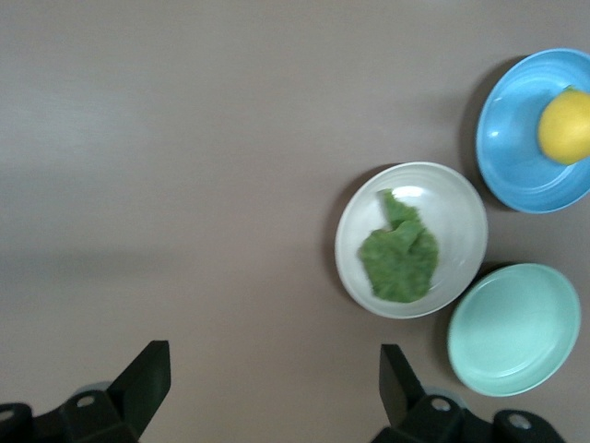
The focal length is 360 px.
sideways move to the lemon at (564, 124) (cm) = right 32.4
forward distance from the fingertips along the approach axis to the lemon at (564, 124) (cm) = 26.8
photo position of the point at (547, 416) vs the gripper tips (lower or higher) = lower
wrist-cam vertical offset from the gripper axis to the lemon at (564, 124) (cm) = up 15.9
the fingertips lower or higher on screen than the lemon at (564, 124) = lower
